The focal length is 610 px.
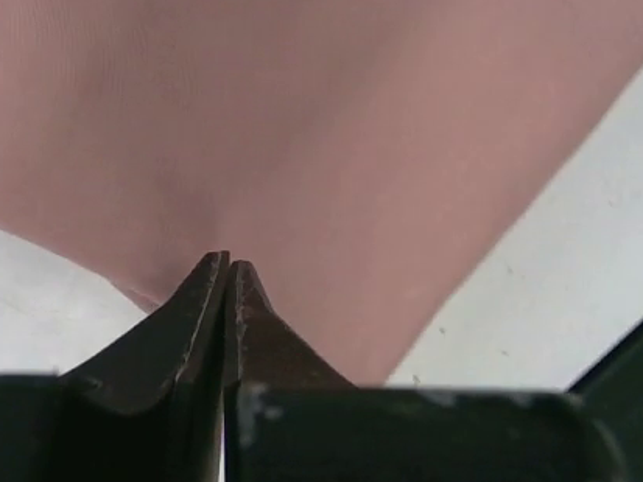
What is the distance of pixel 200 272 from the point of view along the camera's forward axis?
0.419 ft

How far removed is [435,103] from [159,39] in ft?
0.282

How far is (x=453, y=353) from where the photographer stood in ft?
0.849

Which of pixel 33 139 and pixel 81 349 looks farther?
pixel 81 349

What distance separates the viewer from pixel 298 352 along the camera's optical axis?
3.53 inches

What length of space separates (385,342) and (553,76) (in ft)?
0.351

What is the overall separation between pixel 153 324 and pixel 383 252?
4.80 inches

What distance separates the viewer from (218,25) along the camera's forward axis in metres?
0.162

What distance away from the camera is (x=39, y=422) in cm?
3.2

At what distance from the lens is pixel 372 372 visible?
23.4cm

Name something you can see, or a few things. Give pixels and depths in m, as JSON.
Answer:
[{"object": "pink cloth", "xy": [221, 24], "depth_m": 0.162}]

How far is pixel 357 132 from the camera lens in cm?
18.8

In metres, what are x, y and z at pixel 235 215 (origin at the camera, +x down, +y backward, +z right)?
(-0.008, -0.184, -0.026)

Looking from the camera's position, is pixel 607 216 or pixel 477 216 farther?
pixel 607 216

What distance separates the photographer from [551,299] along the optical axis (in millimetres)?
260

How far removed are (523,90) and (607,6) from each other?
0.036 metres

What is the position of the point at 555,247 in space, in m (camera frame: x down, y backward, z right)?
(0.002, -0.248, 0.089)
